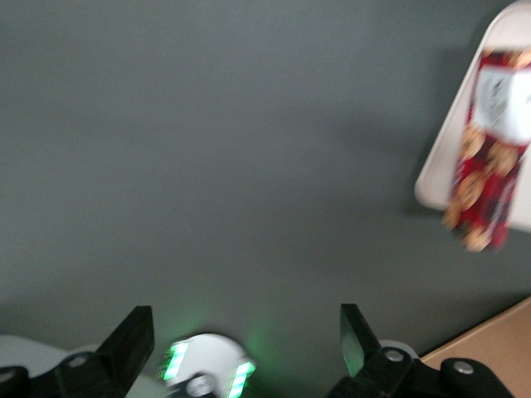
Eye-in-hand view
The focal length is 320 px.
(1) Gripper needs to go left or right to reach the box located at x=489, y=149?
Solution: Right.
(2) Does the TCP fall short of the box located at x=489, y=149 after 500 millimeters along its heading? (yes/no)
Solution: No.
